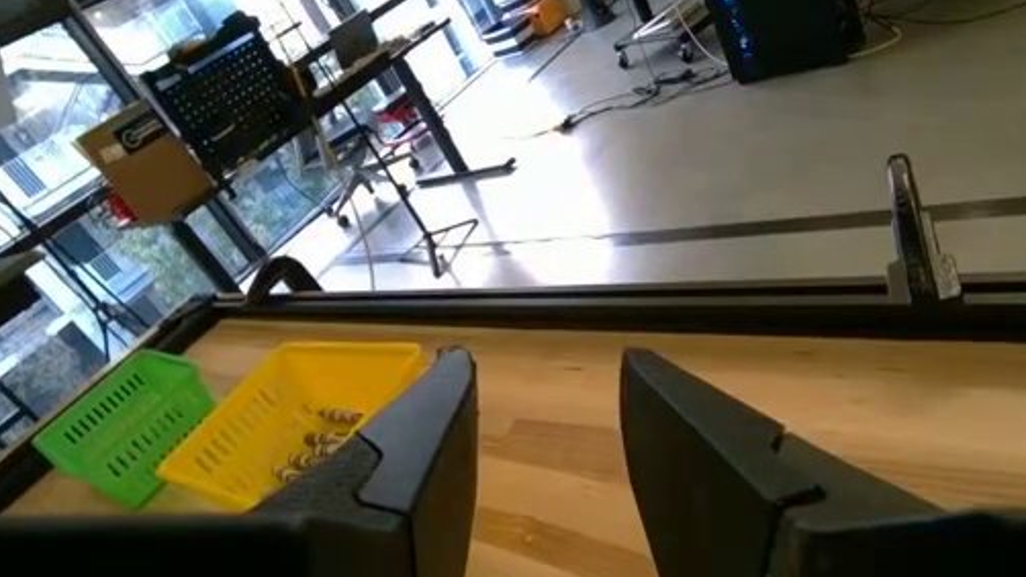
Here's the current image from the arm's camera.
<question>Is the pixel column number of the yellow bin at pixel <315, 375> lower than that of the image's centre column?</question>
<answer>Yes.</answer>
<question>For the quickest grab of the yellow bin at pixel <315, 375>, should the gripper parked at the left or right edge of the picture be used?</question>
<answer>Left.</answer>
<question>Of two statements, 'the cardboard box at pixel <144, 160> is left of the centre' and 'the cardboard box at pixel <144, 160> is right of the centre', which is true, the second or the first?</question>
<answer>The first.</answer>
